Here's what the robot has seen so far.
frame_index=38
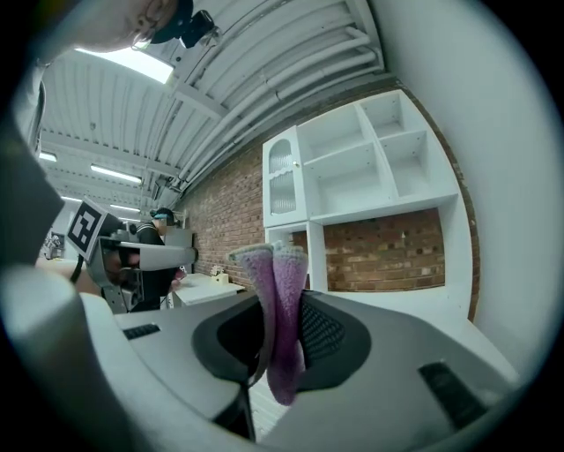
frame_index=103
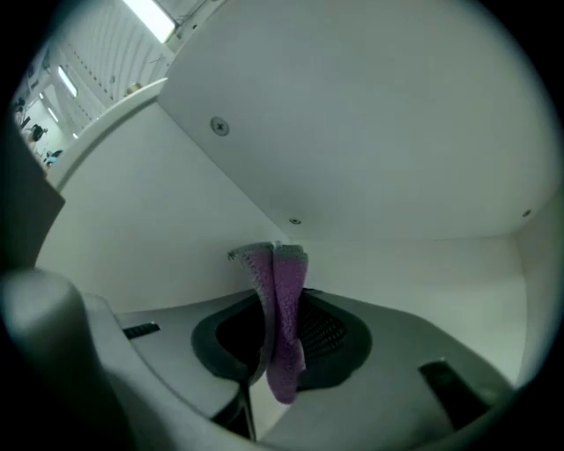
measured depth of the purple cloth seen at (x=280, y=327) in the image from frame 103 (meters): 0.085
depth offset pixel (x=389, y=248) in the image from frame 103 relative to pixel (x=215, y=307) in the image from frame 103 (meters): 0.076
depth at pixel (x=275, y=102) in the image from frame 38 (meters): 1.083
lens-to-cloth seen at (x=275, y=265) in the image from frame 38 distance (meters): 0.095
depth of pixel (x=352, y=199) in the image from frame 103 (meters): 0.107
